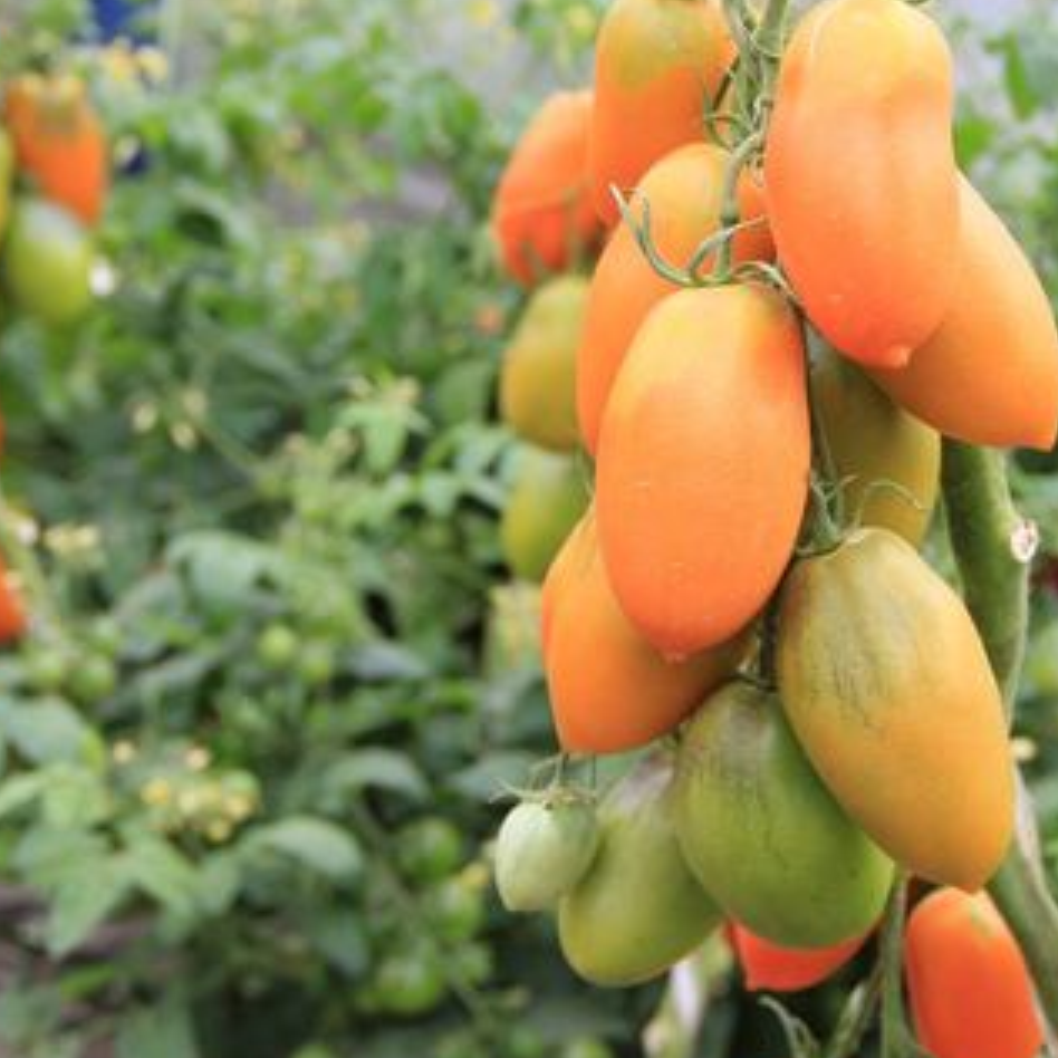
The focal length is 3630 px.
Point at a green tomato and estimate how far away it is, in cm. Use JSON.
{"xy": [48, 262], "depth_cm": 165.8}
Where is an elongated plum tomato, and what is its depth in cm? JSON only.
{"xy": [704, 463], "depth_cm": 80.4}
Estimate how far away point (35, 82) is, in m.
1.69
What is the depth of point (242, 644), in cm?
145.7
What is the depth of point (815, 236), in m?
0.81
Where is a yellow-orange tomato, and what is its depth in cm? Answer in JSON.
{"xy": [865, 175], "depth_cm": 80.3}
